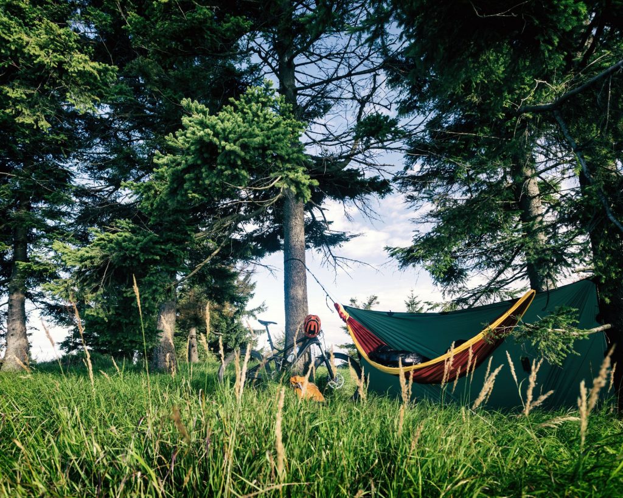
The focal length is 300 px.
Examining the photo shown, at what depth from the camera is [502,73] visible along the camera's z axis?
136 inches

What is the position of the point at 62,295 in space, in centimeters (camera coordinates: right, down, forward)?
(-386, 73, 470)

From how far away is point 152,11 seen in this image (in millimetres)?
4723

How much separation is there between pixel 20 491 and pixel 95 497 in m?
0.34

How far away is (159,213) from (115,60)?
4.37 m

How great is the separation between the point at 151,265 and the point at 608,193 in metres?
5.42

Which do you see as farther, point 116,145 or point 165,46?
point 116,145

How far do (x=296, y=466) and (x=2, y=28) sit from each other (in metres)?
7.47

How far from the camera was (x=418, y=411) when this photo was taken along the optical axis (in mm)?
2193

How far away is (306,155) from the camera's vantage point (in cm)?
482

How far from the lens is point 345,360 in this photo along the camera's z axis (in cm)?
353

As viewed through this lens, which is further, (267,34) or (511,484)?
(267,34)

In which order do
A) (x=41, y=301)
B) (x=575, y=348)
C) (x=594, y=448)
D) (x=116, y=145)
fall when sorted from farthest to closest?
(x=41, y=301)
(x=116, y=145)
(x=575, y=348)
(x=594, y=448)

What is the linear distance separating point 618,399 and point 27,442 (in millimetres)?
4126

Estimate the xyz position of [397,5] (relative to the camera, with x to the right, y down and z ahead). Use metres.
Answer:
(0.69, -1.94, 2.41)

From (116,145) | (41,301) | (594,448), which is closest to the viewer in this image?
(594,448)

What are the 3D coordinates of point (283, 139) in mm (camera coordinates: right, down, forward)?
(-358, -1415, 3910)

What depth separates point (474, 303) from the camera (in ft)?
14.8

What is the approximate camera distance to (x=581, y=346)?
3.48 m

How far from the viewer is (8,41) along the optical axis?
4836 mm

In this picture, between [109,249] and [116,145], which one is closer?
[109,249]

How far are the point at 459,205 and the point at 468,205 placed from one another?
0.11 m

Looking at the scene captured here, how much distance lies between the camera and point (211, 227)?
5.16 m
